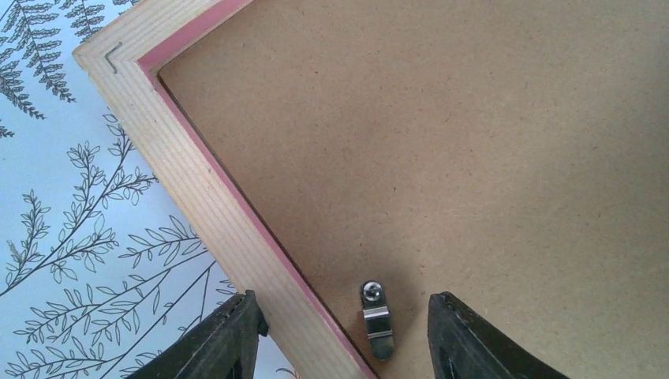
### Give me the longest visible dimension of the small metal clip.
25 millimetres.

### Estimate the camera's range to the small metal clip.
The camera is 112 millimetres from the small metal clip.

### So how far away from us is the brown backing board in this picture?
About 117 millimetres from the camera.

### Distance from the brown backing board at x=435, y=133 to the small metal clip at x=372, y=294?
Somewhere around 58 millimetres.

